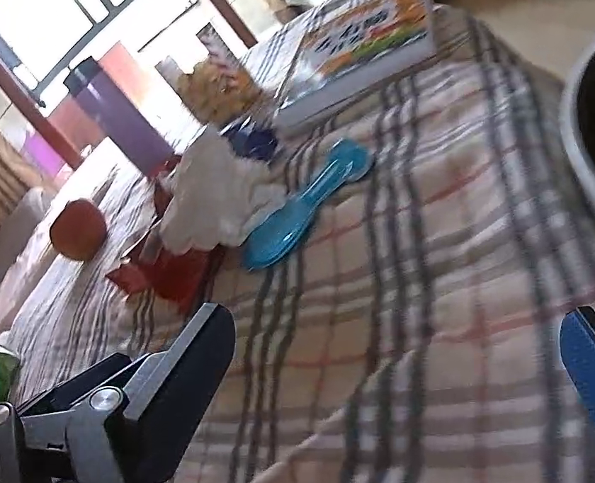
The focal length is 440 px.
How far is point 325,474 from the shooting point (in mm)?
161

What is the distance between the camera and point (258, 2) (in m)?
2.343

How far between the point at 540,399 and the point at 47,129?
2871mm

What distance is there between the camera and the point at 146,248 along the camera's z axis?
11.39 inches

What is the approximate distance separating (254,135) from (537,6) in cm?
135.3

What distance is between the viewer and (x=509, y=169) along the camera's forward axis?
0.168m

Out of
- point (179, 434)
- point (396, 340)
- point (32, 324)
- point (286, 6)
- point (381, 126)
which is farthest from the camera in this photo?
point (286, 6)

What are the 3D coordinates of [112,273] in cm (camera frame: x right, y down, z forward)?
(-16.9, 3.2, 37.1)

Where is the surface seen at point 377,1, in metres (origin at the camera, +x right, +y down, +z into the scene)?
(0.077, -0.259, 0.414)

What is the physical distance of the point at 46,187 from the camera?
2.302 m

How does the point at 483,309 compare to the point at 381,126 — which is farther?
the point at 381,126

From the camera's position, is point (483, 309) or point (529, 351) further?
point (483, 309)

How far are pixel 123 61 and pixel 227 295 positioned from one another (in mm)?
3875

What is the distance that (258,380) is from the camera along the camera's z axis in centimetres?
22.3

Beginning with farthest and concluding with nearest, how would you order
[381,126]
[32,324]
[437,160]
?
[32,324], [381,126], [437,160]

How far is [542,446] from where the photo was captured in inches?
4.42

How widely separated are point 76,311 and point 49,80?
3.789m

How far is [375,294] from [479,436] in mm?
92

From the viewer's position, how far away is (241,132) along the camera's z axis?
1.163 ft

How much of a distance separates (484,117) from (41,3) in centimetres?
418.2

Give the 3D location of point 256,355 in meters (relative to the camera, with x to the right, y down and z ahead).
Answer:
(-0.024, 0.062, 0.234)

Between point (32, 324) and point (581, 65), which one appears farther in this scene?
point (32, 324)

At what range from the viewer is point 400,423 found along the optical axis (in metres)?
0.156
